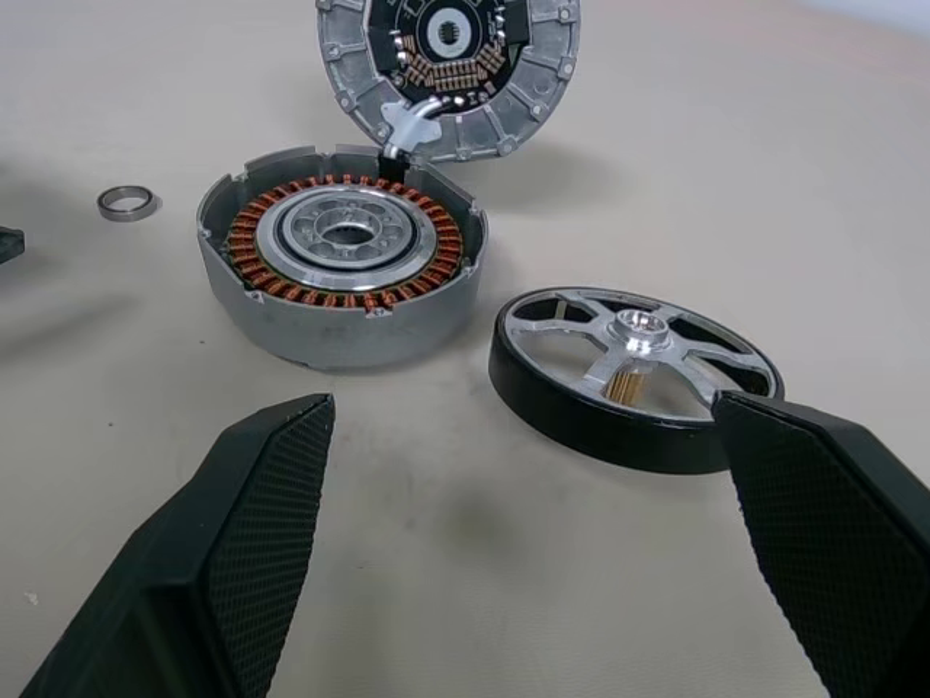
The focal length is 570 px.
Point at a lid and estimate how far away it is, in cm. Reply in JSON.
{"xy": [446, 80], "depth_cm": 20.7}
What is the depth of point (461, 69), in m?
0.206
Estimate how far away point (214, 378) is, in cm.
17.8
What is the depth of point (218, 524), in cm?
6.2
